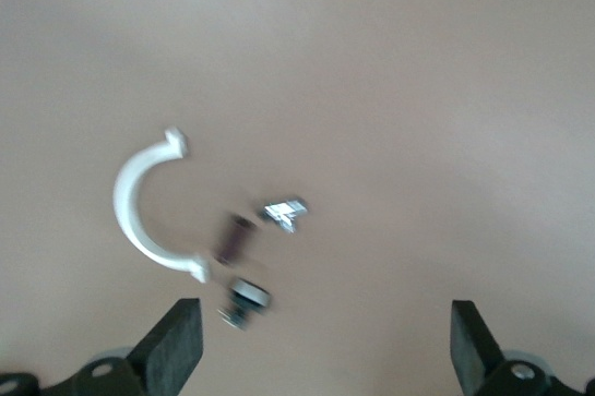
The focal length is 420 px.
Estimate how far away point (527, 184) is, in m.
0.578
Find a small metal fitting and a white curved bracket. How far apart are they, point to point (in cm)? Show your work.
Small metal fitting: pixel (248, 298), depth ≈ 56.3 cm
White curved bracket: pixel (173, 148), depth ≈ 53.6 cm
Gap across the image ≈ 21.8 cm
Depth gap = 56.3 − 53.6 = 2.7 cm
Total distance = √(gap across the image² + depth gap²) = √(21.8² + 2.7²) = 22.0 cm
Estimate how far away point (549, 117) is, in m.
0.562
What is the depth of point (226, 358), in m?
0.612
